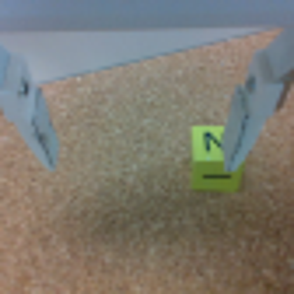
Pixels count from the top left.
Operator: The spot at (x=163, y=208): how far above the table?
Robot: ~0 mm
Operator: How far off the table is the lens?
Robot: ~232 mm
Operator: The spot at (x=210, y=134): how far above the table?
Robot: ~35 mm
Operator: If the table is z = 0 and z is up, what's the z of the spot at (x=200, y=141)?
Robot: ~35 mm
